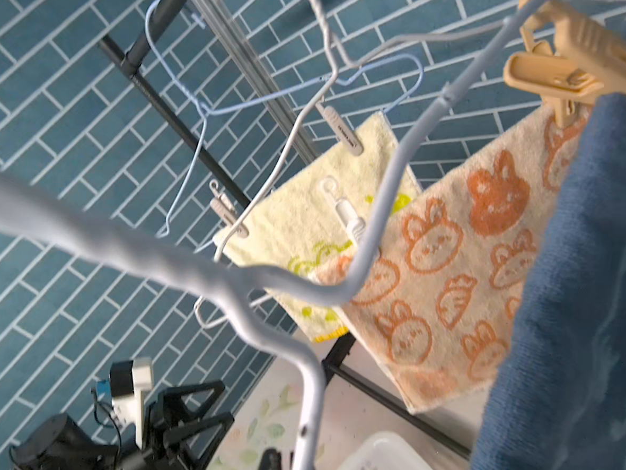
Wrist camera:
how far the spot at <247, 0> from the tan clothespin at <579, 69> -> About 24.7 inches.
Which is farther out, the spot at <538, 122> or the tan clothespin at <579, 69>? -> The spot at <538, 122>.
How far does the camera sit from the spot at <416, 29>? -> About 20.3 inches.
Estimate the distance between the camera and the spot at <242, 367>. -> About 33.5 inches.
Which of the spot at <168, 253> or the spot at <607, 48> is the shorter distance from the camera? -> The spot at <168, 253>.
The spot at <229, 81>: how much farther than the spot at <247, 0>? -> About 4.1 inches.
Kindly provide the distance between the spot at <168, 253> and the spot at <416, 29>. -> About 21.5 inches.
